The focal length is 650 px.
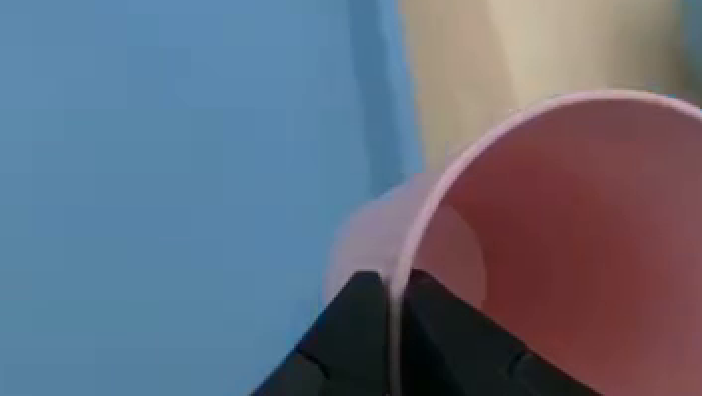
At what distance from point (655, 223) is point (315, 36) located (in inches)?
8.07

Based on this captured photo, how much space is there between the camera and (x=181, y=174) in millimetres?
280

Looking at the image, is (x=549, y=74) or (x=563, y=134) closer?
(x=563, y=134)

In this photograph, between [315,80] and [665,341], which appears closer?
[665,341]

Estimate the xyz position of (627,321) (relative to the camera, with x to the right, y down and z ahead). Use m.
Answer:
(0.062, 0.028, 0.146)

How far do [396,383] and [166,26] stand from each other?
25.7 cm

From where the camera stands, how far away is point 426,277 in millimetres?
102

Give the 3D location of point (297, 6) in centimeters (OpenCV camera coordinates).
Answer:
(-2.7, -9.4, 31.1)

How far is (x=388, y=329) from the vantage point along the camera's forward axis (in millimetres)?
86

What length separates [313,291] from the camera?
26.7cm

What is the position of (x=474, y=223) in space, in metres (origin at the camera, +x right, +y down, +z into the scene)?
(0.033, 0.007, 0.174)

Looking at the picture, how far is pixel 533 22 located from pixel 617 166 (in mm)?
201

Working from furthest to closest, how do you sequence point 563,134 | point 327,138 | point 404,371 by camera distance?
point 327,138 → point 563,134 → point 404,371

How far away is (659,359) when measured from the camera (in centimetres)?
13.9

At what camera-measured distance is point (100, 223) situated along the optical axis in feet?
0.884

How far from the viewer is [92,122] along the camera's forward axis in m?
0.285

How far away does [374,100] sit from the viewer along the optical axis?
0.293m

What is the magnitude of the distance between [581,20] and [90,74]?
239 millimetres

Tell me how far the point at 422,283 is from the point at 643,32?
10.68 inches

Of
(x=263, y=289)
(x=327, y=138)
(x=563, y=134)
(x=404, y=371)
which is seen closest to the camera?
(x=404, y=371)

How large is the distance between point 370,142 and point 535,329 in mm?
141

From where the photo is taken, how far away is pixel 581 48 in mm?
312

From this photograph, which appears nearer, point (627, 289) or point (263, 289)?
point (627, 289)
